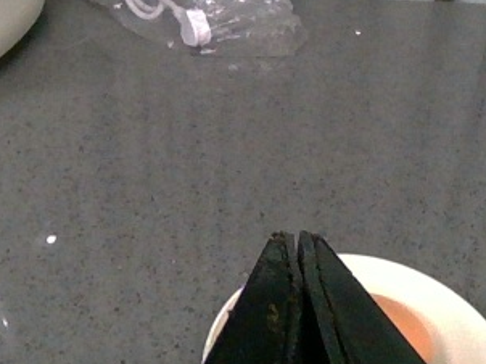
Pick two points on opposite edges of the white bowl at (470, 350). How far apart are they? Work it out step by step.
Actual size ≈ 2.6 cm
Edge pixels: (434, 355), (480, 314)
Size in pixels = √((480 - 434)² + (355 - 314)²) = 62 px
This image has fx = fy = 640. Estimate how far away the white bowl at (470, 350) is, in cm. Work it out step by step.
Depth = focal length · actual size / size in pixels = 640 · 2.6 / 62 = 26.8 cm
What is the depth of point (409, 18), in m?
0.63
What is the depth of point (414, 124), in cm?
46.5
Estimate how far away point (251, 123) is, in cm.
46.5
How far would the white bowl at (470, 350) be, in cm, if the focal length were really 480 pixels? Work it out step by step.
Depth = focal length · actual size / size in pixels = 480 · 2.6 / 62 = 20.1 cm
